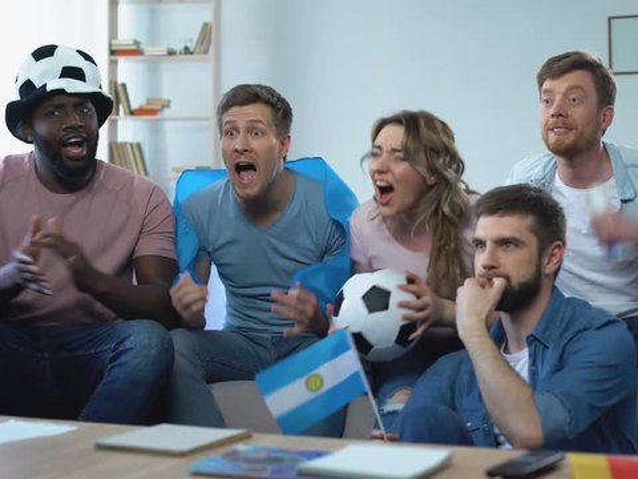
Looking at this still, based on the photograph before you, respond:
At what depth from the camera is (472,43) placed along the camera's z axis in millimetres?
5586

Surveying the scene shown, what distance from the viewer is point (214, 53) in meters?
5.65

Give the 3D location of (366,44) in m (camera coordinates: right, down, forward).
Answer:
(0.28, -1.15, 5.73)

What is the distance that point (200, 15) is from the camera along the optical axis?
590 centimetres

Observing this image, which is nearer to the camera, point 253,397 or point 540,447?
point 540,447

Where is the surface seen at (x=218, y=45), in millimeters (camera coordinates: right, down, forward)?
(-592, -1141, 5727)

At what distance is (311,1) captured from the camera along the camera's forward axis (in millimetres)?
5789

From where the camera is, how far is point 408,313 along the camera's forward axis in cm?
223

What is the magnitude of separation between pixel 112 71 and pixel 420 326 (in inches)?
154

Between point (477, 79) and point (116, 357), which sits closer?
point (116, 357)

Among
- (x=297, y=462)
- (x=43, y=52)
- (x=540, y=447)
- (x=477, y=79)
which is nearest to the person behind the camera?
(x=297, y=462)

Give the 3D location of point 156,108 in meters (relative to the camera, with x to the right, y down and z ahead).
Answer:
(-0.96, -0.77, 5.71)

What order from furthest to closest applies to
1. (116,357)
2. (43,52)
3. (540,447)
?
(43,52), (116,357), (540,447)

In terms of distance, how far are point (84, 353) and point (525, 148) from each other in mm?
3697

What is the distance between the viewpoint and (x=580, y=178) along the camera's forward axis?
8.42ft

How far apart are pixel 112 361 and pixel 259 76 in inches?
150

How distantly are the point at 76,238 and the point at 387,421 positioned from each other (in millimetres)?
981

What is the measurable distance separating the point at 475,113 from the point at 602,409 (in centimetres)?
399

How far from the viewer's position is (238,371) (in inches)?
97.2

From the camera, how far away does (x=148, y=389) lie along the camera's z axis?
2.18 m

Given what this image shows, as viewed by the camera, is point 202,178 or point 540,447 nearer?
point 540,447

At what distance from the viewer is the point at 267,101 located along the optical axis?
2.78 m

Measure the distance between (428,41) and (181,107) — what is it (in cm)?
153
